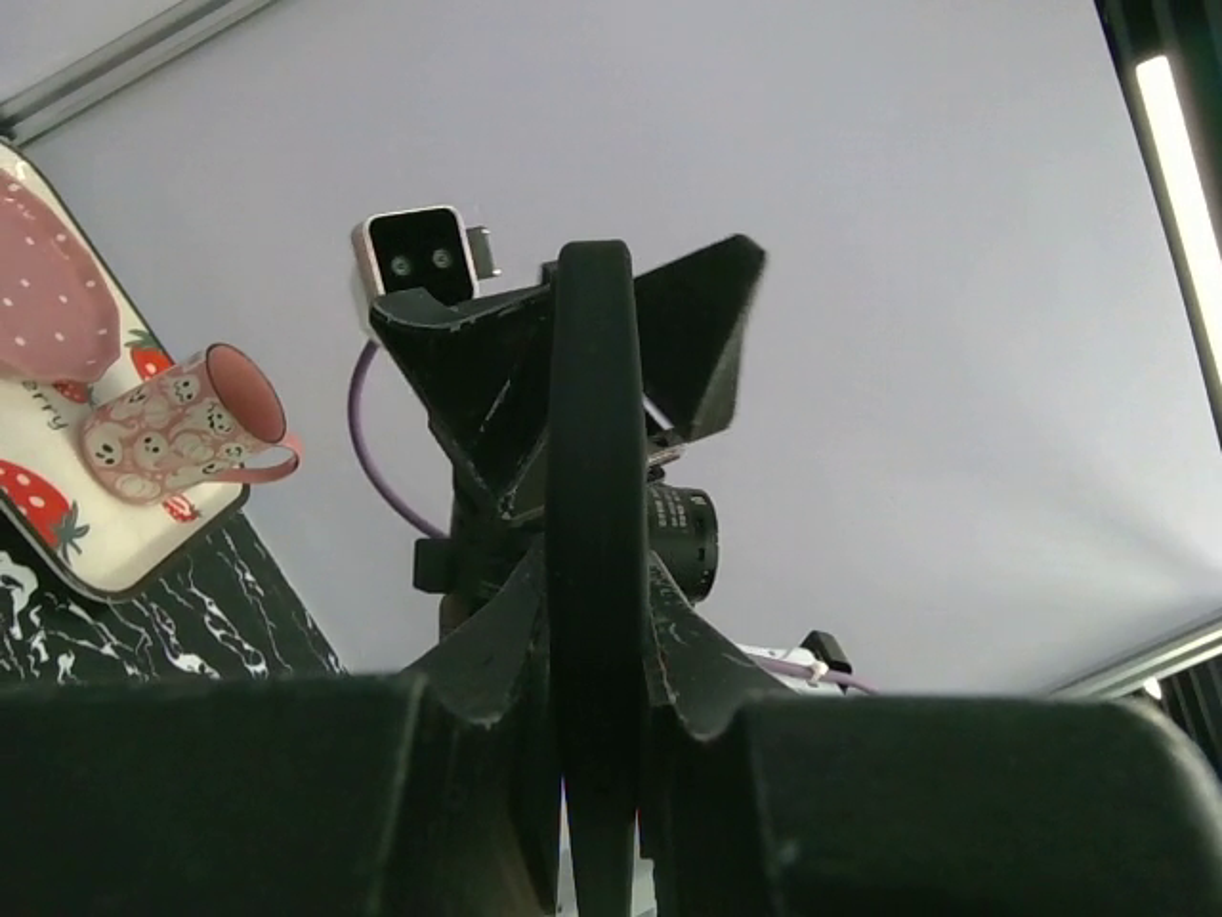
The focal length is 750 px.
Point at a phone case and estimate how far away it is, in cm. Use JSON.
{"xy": [596, 478], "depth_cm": 9.1}
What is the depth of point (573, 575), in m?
0.090
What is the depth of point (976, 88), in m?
0.702
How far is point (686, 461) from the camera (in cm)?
78.4
